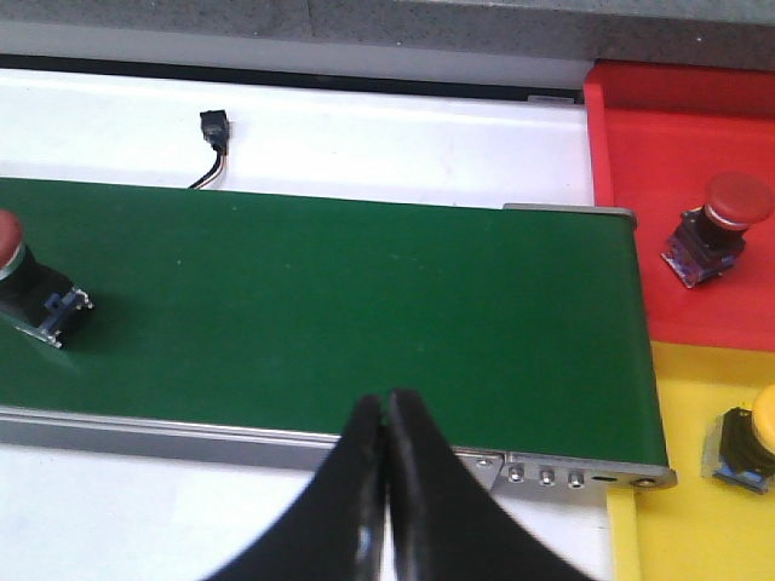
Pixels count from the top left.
(1) If the gripper moved right, as seen from its wrist camera, would that carry it toward the red button at pixel (741, 200)?
(A) yes
(B) no
Solution: (A) yes
(2) To move the red button at pixel (741, 200) off the picture by the shortest route, should it be slid left or right?
(A) left
(B) right
Solution: (B) right
(3) If the camera pans right, will the yellow button at pixel (763, 416) drift toward the middle of the frame?
(A) no
(B) yes
Solution: (B) yes
